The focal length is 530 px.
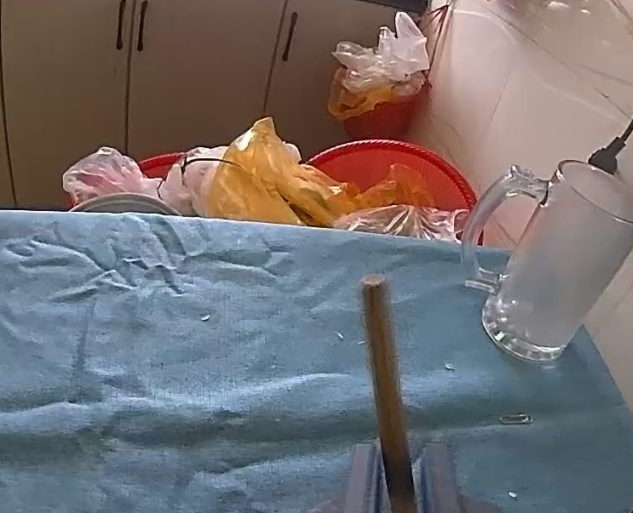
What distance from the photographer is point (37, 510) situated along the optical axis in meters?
0.233

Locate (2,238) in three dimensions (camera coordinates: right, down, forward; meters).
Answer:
(-0.266, -0.023, 0.386)

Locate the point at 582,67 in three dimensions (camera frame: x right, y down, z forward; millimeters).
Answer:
(350, -273, 621)

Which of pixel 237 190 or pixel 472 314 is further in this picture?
pixel 237 190

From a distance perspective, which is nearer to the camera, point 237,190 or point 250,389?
point 250,389

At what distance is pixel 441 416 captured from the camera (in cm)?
33.2

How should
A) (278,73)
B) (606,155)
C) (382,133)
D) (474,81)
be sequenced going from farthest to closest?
(278,73) → (382,133) → (474,81) → (606,155)

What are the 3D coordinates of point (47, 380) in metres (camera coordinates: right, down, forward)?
(-0.176, 0.072, 0.298)

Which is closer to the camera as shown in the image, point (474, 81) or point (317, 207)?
point (317, 207)

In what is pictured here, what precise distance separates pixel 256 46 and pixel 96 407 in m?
1.119

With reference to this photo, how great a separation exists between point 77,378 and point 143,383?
0.045m

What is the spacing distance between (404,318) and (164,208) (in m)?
0.457

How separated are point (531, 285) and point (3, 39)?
1351 millimetres

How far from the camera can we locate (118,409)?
0.293 metres

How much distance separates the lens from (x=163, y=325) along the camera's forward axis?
0.353m

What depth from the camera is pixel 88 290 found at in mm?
363

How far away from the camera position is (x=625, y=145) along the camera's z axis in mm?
536

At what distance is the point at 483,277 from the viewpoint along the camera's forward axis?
432 millimetres

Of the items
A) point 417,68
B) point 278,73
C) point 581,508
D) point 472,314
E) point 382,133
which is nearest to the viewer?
point 581,508

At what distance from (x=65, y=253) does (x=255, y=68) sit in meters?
0.996

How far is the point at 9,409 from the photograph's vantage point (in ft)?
0.902

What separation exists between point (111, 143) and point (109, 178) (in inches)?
26.43

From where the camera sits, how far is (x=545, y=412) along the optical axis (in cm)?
35.4
